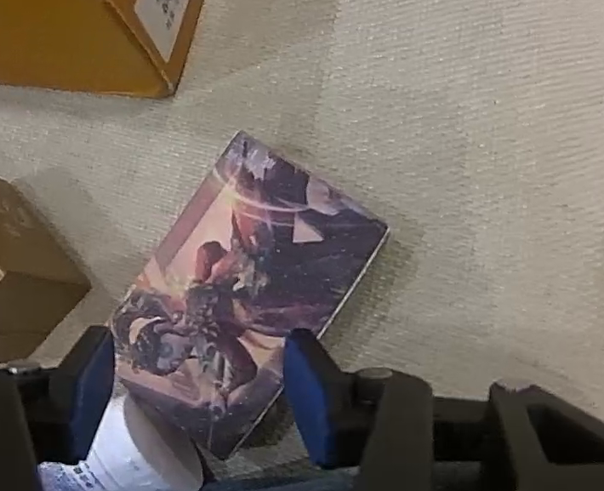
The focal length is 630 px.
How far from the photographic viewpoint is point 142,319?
0.185 m

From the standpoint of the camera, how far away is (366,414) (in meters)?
0.095

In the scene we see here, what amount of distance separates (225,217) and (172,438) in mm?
67

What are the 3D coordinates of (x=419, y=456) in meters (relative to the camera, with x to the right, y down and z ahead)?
(0.015, 0.026, 0.076)

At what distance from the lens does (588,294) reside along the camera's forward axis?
0.203 metres

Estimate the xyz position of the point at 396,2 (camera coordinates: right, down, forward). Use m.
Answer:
(0.038, -0.091, 0.229)

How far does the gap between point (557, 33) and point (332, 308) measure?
14.2 cm

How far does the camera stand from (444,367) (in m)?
0.199

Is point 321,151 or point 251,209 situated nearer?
point 251,209

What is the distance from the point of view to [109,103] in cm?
22.9

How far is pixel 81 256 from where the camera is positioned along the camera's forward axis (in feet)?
0.715

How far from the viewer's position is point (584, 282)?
0.669 ft

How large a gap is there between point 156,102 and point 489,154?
12.2cm

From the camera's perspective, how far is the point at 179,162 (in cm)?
22.2

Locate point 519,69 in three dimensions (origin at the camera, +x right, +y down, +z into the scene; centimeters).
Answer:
(8.3, -6.3, 22.2)

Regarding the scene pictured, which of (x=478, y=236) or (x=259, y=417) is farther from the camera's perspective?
(x=478, y=236)

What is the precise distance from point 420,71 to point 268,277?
98 mm

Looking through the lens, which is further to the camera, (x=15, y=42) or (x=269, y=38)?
(x=269, y=38)

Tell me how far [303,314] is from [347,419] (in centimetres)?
8.6

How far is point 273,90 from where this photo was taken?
225 mm

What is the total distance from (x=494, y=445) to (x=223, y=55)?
184 millimetres
